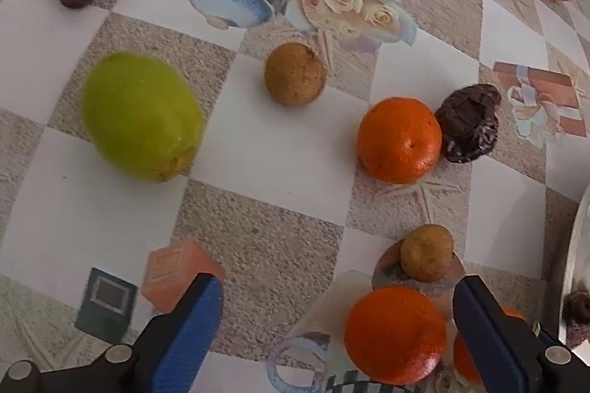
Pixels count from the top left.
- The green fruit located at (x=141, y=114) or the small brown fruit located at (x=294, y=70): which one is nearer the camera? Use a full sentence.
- Comparing how far the green fruit located at (x=141, y=114) and the small brown fruit located at (x=294, y=70) are from the camera, the nearer is the green fruit.
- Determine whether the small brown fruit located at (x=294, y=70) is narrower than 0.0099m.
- nope
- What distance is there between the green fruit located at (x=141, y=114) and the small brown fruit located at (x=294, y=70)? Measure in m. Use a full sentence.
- The straight-line distance between the green fruit located at (x=141, y=114) and the small brown fruit located at (x=294, y=70) is 0.062m.
